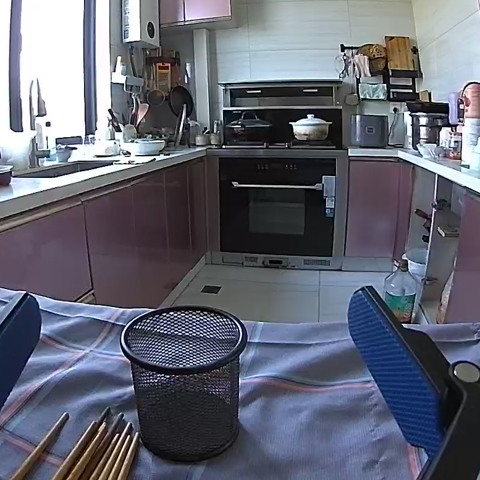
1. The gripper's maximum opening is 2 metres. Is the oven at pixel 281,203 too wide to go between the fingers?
No
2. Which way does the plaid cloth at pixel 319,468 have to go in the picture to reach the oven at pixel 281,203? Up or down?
Up
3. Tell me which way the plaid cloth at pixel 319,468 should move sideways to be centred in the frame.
Left
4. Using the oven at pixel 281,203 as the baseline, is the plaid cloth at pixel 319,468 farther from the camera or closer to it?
Closer
